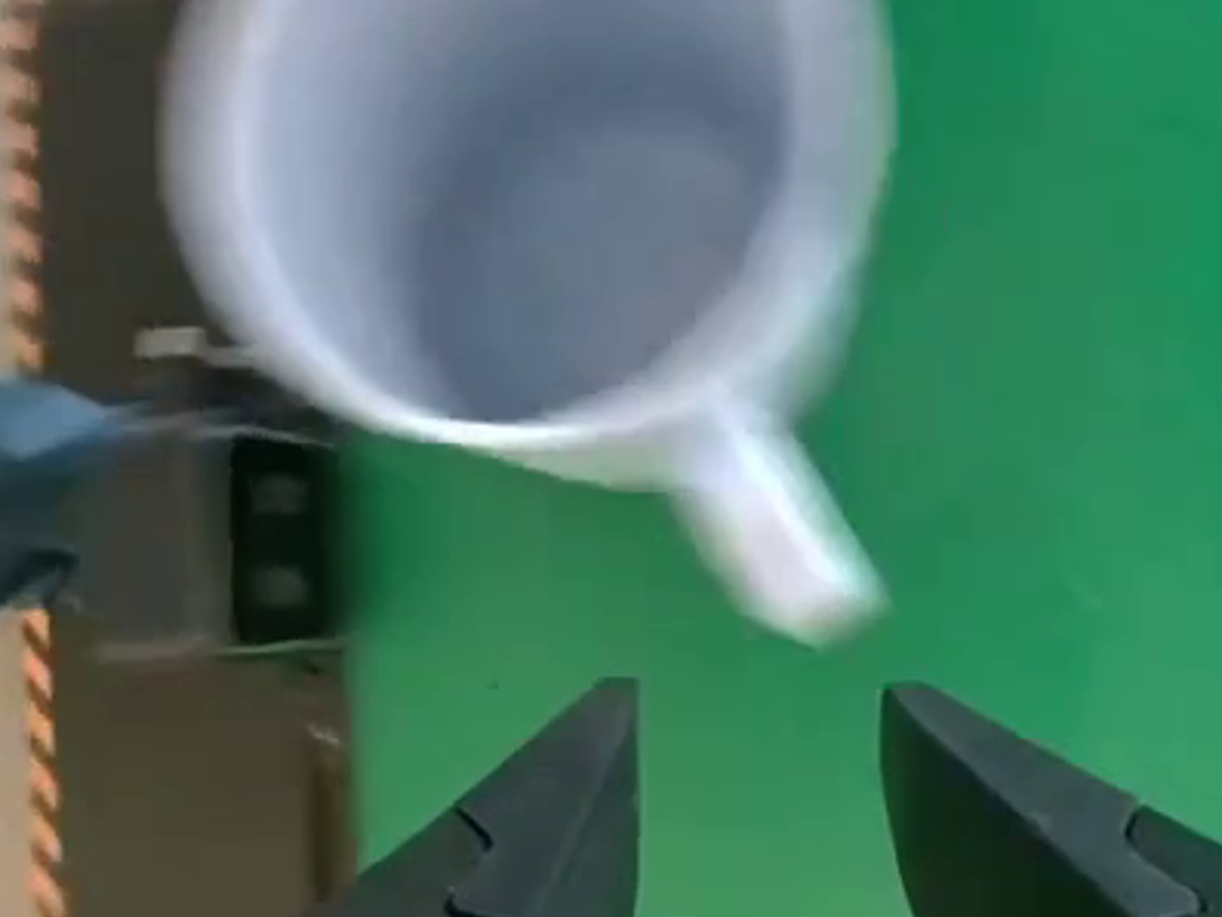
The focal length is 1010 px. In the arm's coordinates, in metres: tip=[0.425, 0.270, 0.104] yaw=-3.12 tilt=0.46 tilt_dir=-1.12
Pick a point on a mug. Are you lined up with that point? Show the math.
Mug: at (392, 164)
Where the gripper would land: (844, 671)
Gap right in the picture ≈ -0.070 m
Gap up in the picture ≈ 0.087 m
Picture right, in the arm's axes = (cos(yaw), sin(yaw)) = (cos(-3.12), sin(-3.12)) = (-1.000, -0.022)
Picture up, in the arm's axes = (-sin(yaw), cos(yaw)) = (0.022, -1.000)
Move = gap right · picture right + gap up · picture up = -0.070 · (-1.000, -0.022) + 0.087 · (0.022, -1.000) = (0.072, -0.085) m
Target = tip + move = (0.425, 0.270) + (0.072, -0.085) = (0.497, 0.185) m
Distance to move = √(0.072² + (-0.085)²) = 0.111 m
Lined up (within 0.02 m)? 0.111 ≥ 0.02, so no
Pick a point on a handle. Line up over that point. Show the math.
Handle: at (767, 524)
Where the gripper would land: (844, 671)
Gap right in the picture ≈ -0.004 m
Gap up in the picture ≈ 0.024 m
Picture right, in the arm's axes = (cos(yaw), sin(yaw)) = (cos(-3.12), sin(-3.12)) = (-1.000, -0.022)
Picture up, in the arm's axes = (-sin(yaw), cos(yaw)) = (0.022, -1.000)
Move = gap right · picture right + gap up · picture up = -0.004 · (-1.000, -0.022) + 0.024 · (0.022, -1.000) = (0.005, -0.024) m
Target = tip + move = (0.425, 0.270) + (0.005, -0.024) = (0.430, 0.246) m
Distance to move = √(0.005² + (-0.024)²) = 0.025 m
Lined up already (within 0.02 m)? 0.025 ≥ 0.02, so no
